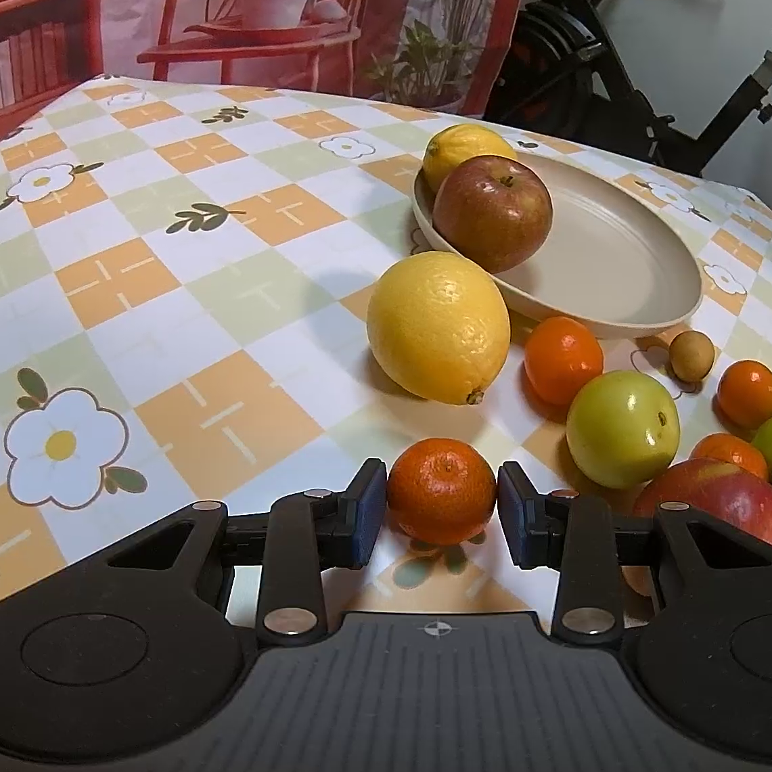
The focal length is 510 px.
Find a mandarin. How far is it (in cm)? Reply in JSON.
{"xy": [441, 491], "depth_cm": 14.3}
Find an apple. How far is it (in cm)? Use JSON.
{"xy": [494, 214], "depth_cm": 23.9}
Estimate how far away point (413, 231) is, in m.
0.304
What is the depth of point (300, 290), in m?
0.244
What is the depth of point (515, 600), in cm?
15.9
